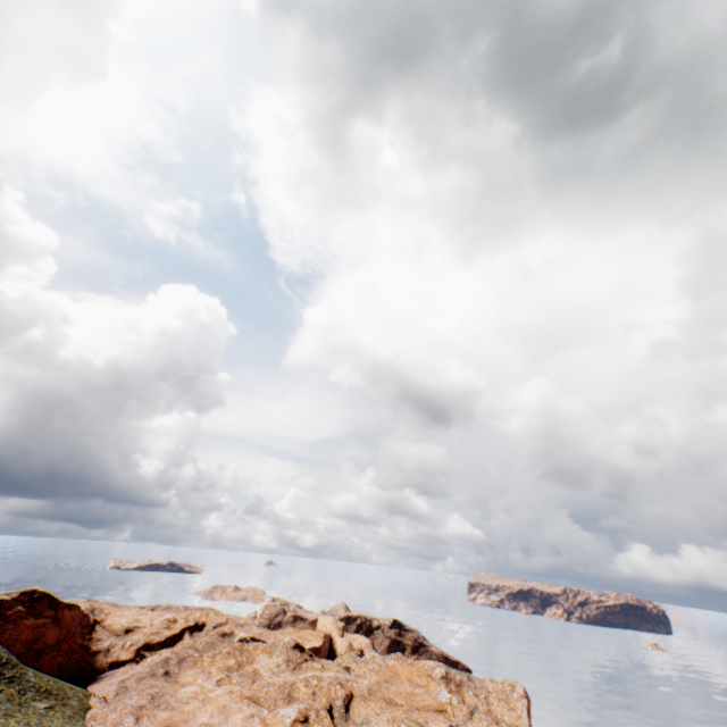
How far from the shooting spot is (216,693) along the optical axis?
3672 centimetres

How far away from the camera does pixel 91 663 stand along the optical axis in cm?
4641

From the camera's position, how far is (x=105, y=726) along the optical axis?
92.3ft

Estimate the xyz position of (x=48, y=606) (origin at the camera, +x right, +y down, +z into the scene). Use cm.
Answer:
(-3826, 2944, 4412)

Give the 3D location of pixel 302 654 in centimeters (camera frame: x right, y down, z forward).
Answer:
(-895, 4293, 5356)

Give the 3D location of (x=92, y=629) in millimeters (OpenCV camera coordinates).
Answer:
(-40480, 39801, 54312)

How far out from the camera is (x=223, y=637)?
2251 inches

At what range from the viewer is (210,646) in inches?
1993

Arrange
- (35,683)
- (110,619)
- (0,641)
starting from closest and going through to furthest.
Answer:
(35,683), (0,641), (110,619)

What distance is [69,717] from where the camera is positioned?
28.7 meters

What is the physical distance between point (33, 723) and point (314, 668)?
114ft

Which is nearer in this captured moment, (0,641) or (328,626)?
(0,641)

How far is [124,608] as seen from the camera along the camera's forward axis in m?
70.8

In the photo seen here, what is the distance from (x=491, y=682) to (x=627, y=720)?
35.6 meters

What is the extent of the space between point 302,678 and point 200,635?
114ft

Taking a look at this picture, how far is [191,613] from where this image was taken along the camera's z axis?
230 ft

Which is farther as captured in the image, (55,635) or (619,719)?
(619,719)

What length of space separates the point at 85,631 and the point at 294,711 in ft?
126

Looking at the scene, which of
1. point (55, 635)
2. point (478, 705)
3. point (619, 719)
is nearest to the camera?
point (55, 635)

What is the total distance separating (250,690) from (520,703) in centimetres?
4250

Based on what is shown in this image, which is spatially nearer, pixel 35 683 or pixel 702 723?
pixel 35 683

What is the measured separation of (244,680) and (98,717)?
754 inches

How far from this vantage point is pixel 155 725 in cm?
2870
